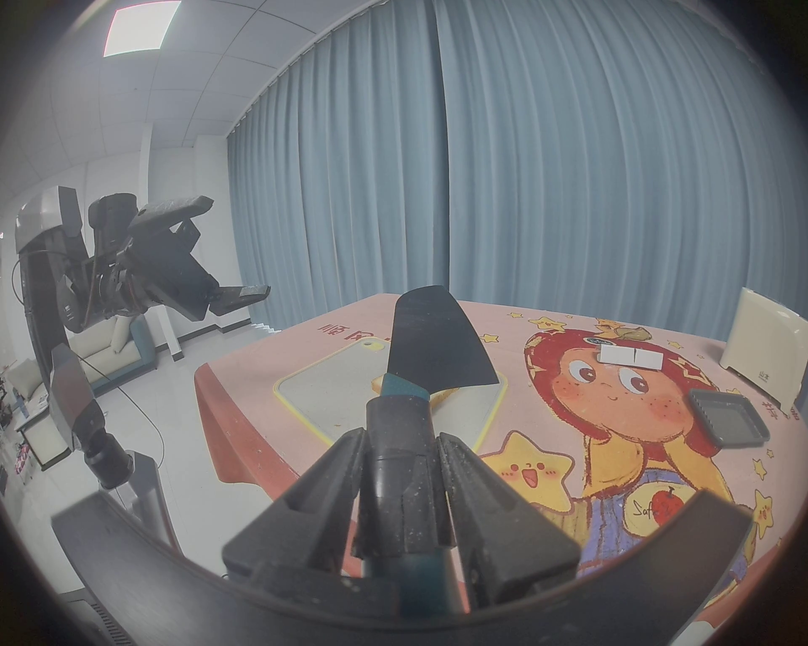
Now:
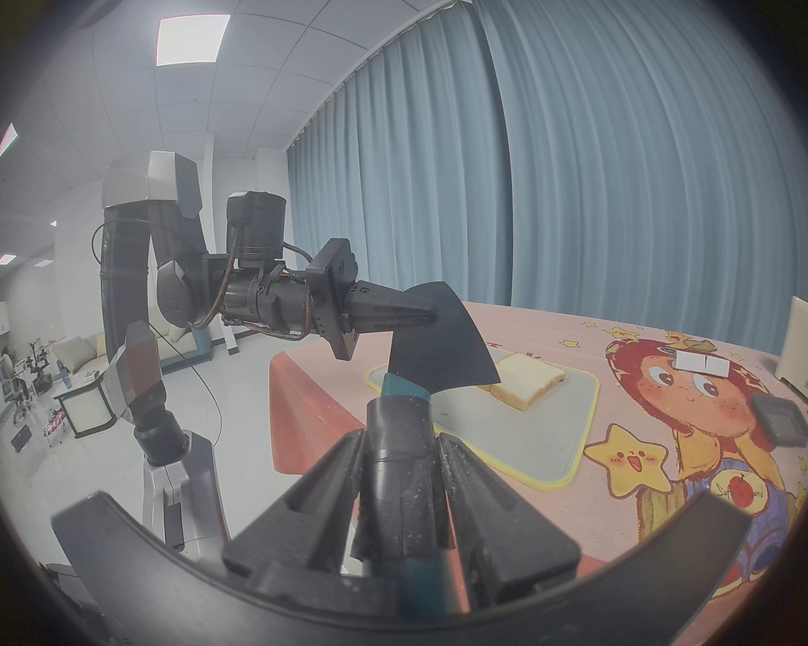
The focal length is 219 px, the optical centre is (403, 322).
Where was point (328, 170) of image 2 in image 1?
[268, 158]
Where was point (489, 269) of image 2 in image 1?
[427, 260]
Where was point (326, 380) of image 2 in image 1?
[240, 392]
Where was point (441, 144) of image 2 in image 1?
[381, 133]
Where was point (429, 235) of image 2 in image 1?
[368, 226]
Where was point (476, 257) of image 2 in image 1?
[414, 248]
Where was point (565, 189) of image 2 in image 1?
[503, 181]
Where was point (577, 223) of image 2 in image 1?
[514, 214]
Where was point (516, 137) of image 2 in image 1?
[456, 127]
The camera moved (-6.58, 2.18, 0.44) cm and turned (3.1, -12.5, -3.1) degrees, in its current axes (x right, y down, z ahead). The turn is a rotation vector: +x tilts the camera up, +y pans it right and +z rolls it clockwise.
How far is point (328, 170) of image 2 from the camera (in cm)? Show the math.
Match in image 1: (268, 158)
Lens distortion: too large to triangulate
Estimated depth ≈ 193.9 cm
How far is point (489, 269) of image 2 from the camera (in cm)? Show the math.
Match in image 1: (427, 260)
Lens distortion: small
Without the rotation = (427, 260) rotated by (-3.1, 12.5, 3.1) degrees = (480, 273)
Parallax in x = 480 − 489 = -9 px, too small to triangulate
Estimated depth ≈ 109.3 cm
